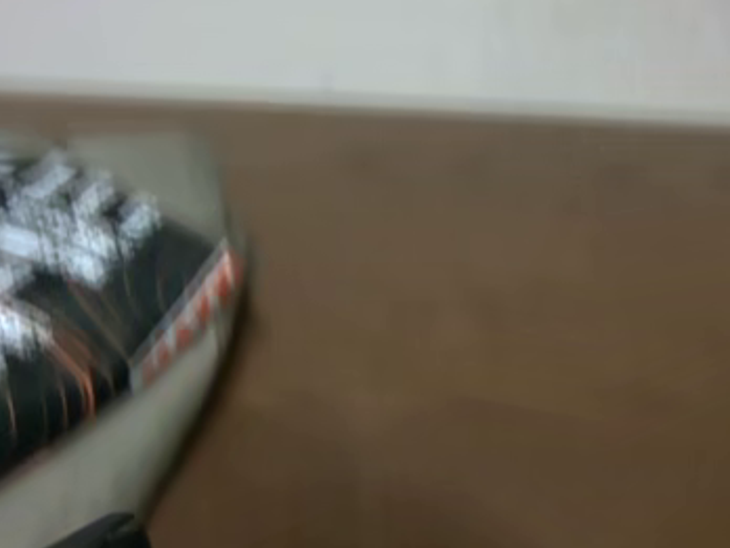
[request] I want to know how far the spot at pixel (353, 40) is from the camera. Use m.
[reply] The estimated depth of the spot at pixel (353, 40) from the camera is 0.578 meters.
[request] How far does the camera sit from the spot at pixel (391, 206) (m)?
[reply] Along the camera's viewing axis, the spot at pixel (391, 206) is 0.471 meters out.
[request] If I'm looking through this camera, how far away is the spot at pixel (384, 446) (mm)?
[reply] The spot at pixel (384, 446) sits 304 millimeters from the camera.
